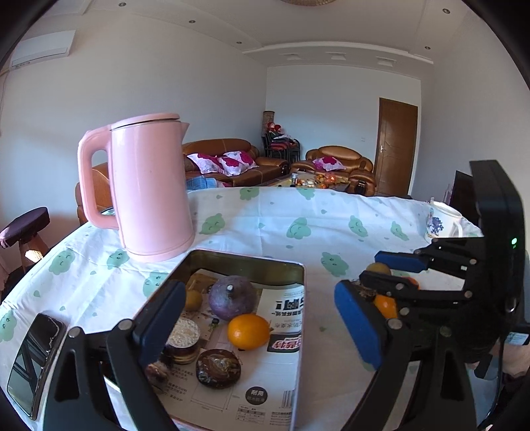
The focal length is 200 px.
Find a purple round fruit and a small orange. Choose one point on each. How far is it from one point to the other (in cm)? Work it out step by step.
Purple round fruit: pixel (232, 297), depth ≈ 18.6 cm
Small orange: pixel (249, 331), depth ≈ 16.6 cm
Difference in the image plane ≈ 3.1 cm
Depth difference = 18.6 − 16.6 = 2.0 cm
Total distance = √(difference in the image plane² + depth difference²) = √(3.1² + 2.0²) = 3.7 cm
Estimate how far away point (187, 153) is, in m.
2.46
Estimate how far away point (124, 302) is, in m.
0.21
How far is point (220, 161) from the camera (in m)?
2.62
